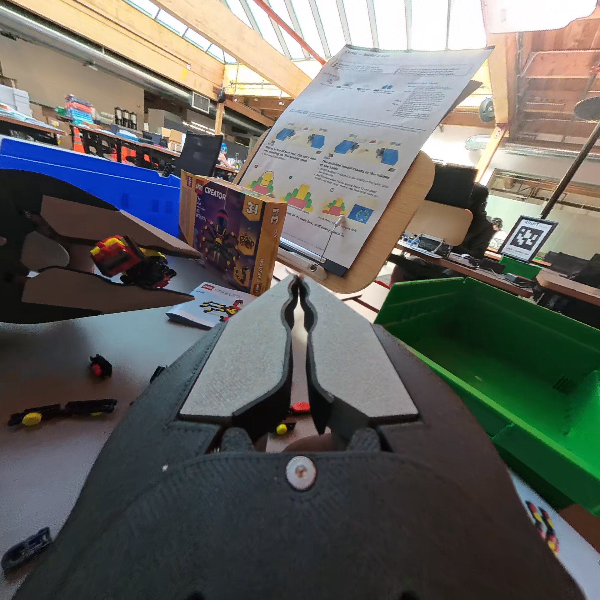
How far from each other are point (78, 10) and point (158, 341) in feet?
26.813

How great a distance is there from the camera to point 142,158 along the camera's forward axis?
3993 mm

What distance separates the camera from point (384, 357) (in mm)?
81

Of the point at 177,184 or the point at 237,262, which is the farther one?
the point at 177,184

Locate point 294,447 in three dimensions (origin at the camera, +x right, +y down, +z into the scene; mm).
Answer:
(-4, 105, 179)

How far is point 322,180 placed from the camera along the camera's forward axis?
1.344 ft

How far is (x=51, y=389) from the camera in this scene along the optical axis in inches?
6.92

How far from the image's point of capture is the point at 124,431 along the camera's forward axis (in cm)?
6.0

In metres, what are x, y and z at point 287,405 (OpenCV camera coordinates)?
(-0.004, 0.033, 0.079)

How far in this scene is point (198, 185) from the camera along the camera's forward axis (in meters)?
0.388

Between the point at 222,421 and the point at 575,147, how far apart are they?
7343 mm

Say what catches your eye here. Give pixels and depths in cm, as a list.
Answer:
- blue bin (97, 182): 38.9 cm
- model (130, 259): 16.1 cm
- printed sheet (357, 146): 40.0 cm
- booklet (207, 305): 31.9 cm
- green bin (487, 341): 43.7 cm
- wooden stand (389, 219): 35.1 cm

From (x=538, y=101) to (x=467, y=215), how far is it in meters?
5.294

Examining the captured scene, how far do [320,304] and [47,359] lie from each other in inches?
8.96

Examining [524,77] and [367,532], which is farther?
[524,77]

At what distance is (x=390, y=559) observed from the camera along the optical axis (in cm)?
4.0

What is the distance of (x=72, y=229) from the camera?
169mm

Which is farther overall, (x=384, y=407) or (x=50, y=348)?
(x=50, y=348)
